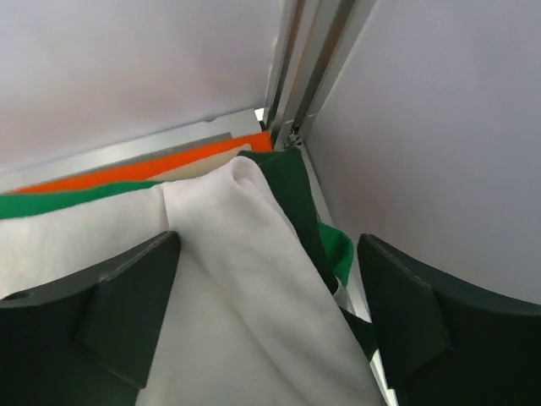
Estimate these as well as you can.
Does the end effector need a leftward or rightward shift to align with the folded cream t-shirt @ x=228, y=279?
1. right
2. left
2
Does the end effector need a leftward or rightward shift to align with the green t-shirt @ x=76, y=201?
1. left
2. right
1
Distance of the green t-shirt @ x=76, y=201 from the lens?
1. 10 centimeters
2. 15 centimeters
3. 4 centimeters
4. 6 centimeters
2
